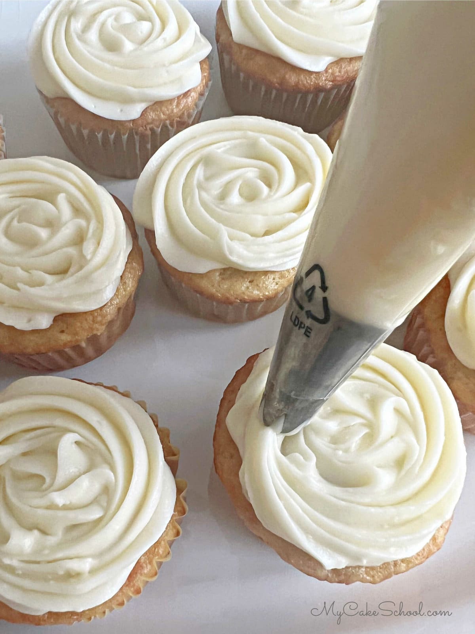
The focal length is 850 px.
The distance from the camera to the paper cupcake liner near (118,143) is 13.3 inches.
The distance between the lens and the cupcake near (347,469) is 10.5 inches.
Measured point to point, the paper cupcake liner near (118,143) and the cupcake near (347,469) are 6.3 inches apart.
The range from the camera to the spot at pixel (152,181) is 12.4 inches.
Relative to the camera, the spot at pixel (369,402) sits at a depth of 10.9 inches.
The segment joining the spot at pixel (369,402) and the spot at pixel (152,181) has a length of 4.5 inches.
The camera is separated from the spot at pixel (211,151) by 12.4 inches.
